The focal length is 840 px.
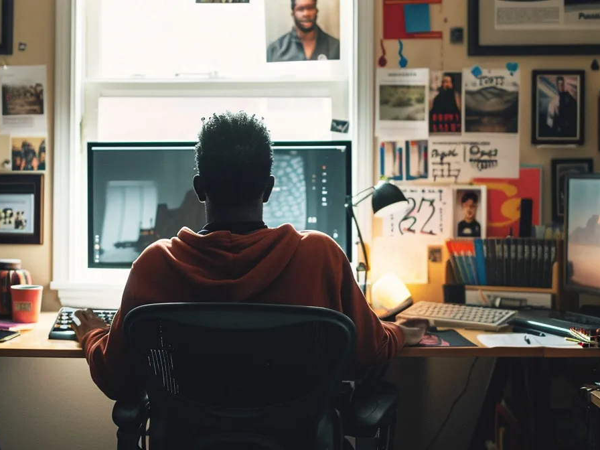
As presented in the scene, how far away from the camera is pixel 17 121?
2.63 m

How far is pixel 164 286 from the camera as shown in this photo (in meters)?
1.57

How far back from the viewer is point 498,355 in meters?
2.07

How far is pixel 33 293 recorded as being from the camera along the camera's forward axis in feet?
7.72

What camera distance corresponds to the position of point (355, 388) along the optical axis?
1.79 m

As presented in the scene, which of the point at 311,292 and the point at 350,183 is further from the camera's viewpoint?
the point at 350,183

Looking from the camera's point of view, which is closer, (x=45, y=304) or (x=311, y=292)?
(x=311, y=292)

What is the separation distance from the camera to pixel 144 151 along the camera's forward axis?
2.45 meters

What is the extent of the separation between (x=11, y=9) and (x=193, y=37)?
1.93 ft

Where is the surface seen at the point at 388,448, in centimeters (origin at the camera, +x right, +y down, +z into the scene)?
(20, 50, 191)

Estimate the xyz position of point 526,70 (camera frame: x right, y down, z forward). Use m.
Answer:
(0.71, -0.48, 2.70)

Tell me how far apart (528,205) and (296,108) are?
0.80 m

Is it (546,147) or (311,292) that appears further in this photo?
(546,147)

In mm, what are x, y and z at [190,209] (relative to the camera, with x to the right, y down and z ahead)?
(-323, -44, 2454)

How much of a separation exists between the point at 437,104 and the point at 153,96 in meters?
0.91

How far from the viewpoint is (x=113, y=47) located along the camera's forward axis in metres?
2.74

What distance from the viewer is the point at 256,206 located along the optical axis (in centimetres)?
171

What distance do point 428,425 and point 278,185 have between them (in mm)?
964

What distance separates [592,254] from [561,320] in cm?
24

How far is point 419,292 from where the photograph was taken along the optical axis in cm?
272

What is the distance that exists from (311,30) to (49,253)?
3.64 feet
